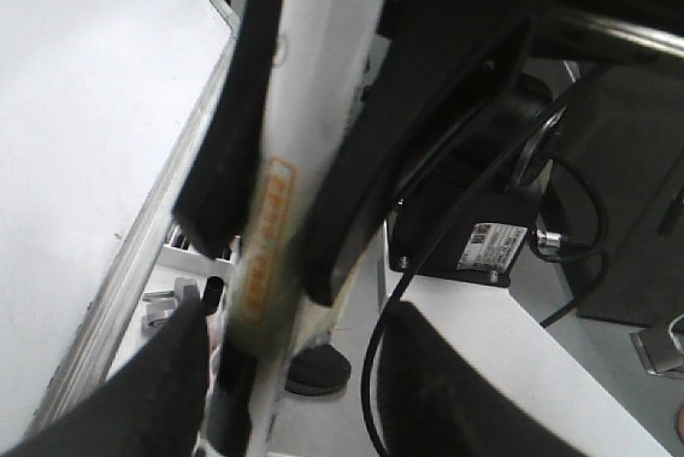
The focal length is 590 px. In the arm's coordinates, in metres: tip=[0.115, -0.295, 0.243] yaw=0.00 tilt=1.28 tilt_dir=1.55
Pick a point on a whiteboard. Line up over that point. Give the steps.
Whiteboard: pixel (70, 42)
Where the gripper would land: (297, 341)
Offset right in the image ≈ -0.119 m
Offset up in the image ≈ 0.230 m
Image right, in the arm's axes = (cos(yaw), sin(yaw)) = (cos(0.00), sin(0.00)) = (1.000, 0.000)
Image up, in the arm's axes = (-sin(yaw), cos(yaw)) = (0.000, 1.000)
Move = offset right × image right + offset up × image up = -0.119 × (1.000, 0.000) + 0.230 × (0.000, 1.000) = (-0.119, 0.230) m
Goal = tip + move = (0.115, -0.295) + (-0.119, 0.230) = (-0.004, -0.065) m
Length of the move = √((-0.119)² + 0.230²) = 0.259 m
Lined up before moving (within 0.02 m)? 0.259 ≥ 0.02, so no
